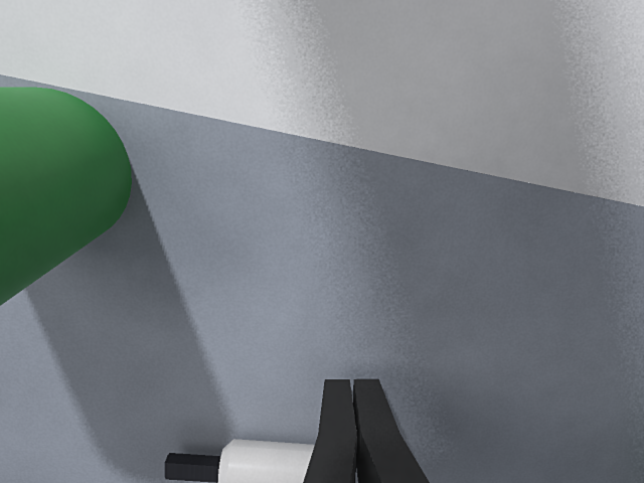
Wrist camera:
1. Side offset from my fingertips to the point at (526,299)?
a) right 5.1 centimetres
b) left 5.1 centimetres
a
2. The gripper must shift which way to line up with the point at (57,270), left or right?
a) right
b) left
b
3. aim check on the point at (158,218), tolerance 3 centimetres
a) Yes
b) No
b
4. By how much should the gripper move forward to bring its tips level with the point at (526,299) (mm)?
11 millimetres
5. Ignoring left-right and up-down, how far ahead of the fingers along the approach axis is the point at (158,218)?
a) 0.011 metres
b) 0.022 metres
a
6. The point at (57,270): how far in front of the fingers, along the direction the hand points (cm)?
1.1 centimetres
